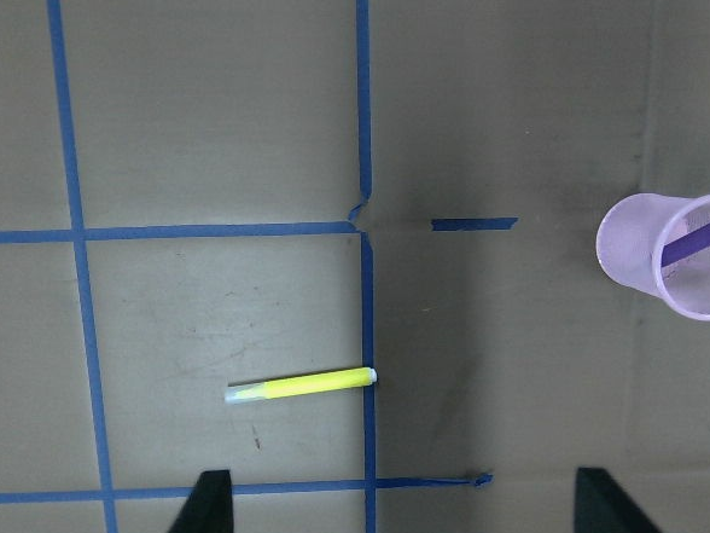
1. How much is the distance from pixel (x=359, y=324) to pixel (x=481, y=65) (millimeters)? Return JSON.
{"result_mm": 238}
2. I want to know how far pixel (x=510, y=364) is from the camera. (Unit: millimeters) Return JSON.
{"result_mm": 498}
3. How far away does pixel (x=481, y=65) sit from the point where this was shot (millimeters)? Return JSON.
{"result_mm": 453}
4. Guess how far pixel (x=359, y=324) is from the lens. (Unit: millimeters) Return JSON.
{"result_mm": 487}
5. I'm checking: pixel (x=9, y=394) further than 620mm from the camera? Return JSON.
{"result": false}
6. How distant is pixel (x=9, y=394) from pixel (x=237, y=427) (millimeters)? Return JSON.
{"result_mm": 199}
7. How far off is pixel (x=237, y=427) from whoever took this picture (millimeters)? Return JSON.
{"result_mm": 501}
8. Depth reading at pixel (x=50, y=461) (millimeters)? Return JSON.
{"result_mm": 502}
